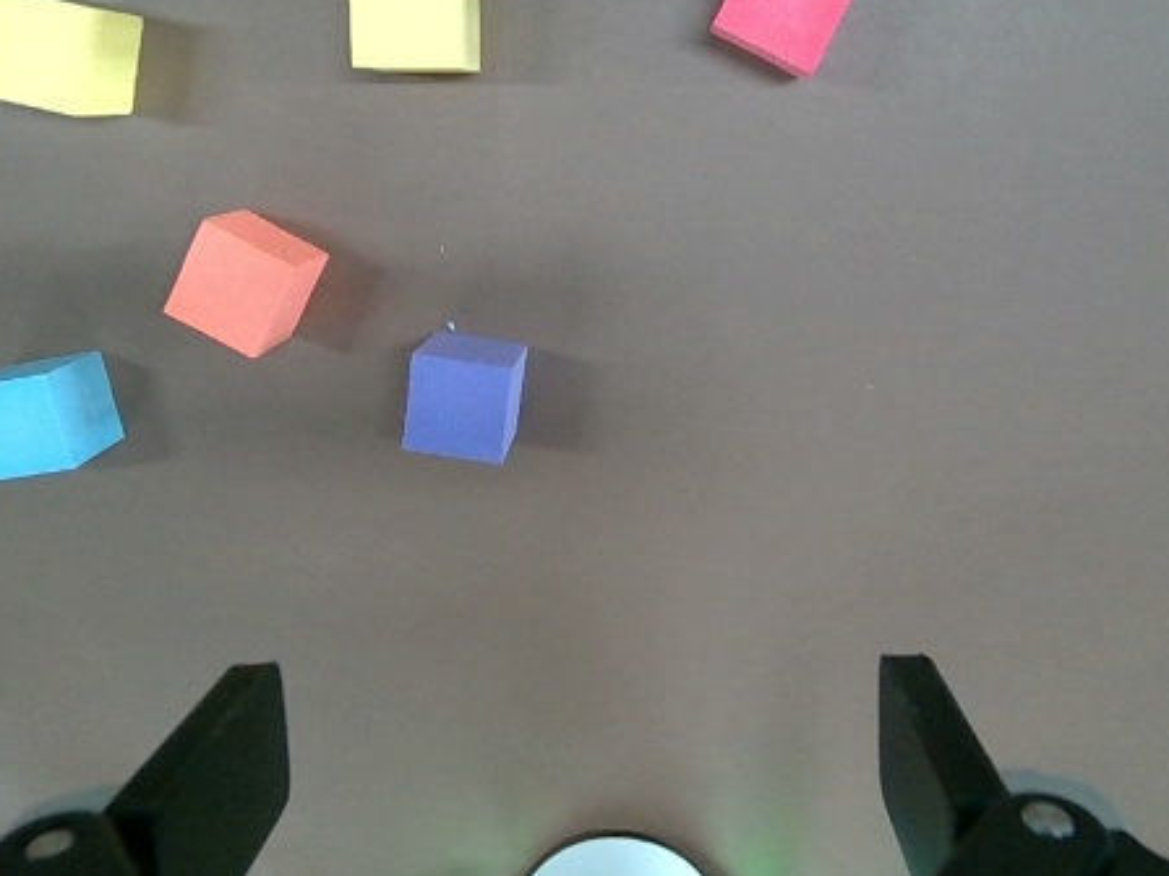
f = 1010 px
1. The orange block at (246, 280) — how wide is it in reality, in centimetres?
7.0 cm
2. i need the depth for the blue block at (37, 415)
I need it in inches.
23.3 in
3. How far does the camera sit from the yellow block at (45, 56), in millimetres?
553 mm
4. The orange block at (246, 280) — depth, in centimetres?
57.7 cm
